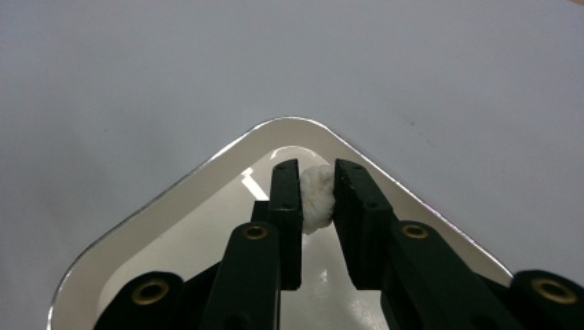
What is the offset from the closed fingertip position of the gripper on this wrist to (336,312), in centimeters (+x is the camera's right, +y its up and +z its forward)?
(1.0, -5.6, 1.3)

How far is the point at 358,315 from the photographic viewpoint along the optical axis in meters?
0.124

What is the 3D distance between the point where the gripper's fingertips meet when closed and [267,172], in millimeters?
58

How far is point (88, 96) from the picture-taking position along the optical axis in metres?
0.215

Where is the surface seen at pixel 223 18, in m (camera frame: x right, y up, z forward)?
(-0.057, 0.124, 0.253)

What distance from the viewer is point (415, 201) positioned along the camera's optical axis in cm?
13.2

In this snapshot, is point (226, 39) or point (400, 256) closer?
point (400, 256)

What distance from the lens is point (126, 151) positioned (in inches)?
7.30

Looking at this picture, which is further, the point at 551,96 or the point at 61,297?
the point at 551,96

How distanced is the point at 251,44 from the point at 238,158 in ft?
0.369

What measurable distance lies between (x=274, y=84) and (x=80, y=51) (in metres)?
0.172

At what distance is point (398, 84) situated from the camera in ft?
0.639

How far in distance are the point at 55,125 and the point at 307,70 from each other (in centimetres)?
17.7

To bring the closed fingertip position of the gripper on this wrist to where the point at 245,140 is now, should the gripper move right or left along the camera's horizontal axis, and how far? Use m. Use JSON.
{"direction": "left", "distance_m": 0.033}

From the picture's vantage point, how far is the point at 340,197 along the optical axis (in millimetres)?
91

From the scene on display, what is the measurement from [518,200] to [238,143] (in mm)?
144

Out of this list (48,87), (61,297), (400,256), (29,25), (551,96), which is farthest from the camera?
(29,25)

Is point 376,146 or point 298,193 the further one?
point 376,146

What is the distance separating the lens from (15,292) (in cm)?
14.5

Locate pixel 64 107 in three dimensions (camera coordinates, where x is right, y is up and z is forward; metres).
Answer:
(-0.162, 0.040, 0.211)

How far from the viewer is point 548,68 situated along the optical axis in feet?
0.628

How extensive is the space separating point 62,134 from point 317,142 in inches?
6.71

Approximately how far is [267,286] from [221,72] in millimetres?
192

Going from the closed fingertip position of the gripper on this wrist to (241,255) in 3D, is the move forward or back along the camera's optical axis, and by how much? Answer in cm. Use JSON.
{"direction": "back", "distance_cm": 5.0}

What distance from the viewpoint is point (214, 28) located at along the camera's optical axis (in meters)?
0.247

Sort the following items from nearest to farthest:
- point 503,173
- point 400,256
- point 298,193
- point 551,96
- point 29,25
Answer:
point 400,256
point 298,193
point 503,173
point 551,96
point 29,25

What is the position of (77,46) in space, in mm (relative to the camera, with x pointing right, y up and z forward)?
(-180, 100, 250)
